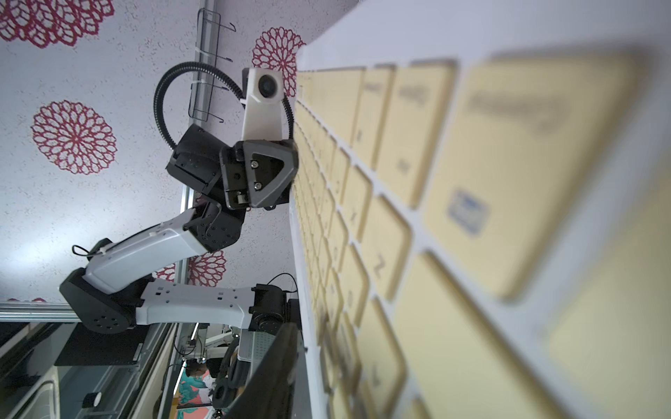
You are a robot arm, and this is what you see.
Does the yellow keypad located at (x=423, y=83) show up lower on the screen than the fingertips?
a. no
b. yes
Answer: a
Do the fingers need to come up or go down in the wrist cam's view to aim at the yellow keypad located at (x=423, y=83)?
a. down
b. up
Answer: b
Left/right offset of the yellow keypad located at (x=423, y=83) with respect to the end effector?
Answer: Right 1.8 cm
